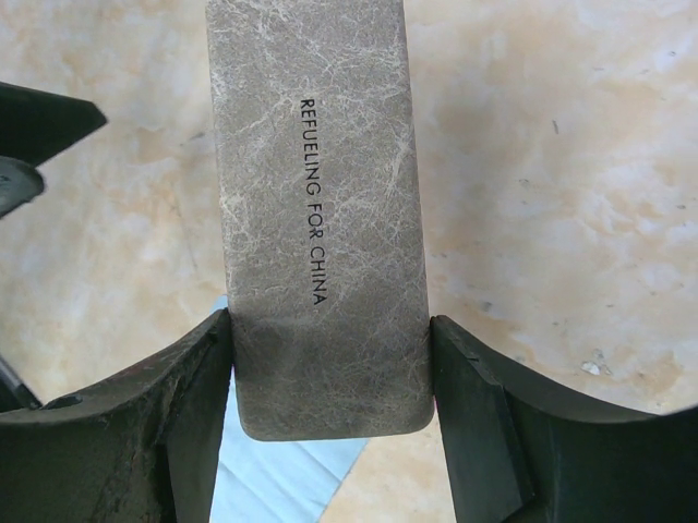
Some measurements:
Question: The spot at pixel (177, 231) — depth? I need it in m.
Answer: 0.309

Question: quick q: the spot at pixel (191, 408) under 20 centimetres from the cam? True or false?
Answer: True

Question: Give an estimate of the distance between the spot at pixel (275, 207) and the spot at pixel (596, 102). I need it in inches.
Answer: 6.7

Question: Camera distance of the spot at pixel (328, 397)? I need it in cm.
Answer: 13.4

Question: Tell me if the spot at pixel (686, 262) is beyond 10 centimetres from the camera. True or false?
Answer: True

